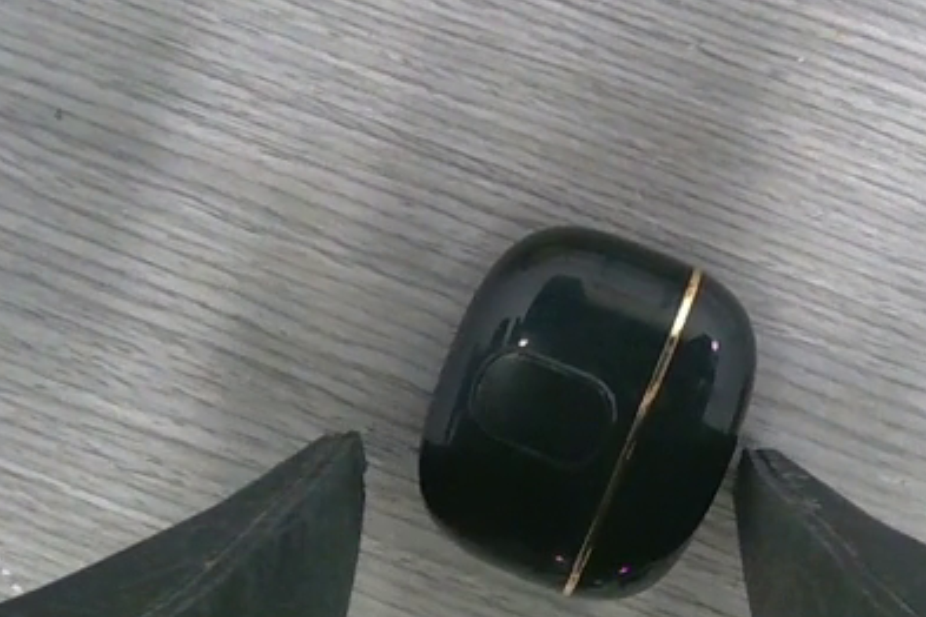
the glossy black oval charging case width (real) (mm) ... 44
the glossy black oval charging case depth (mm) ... 130
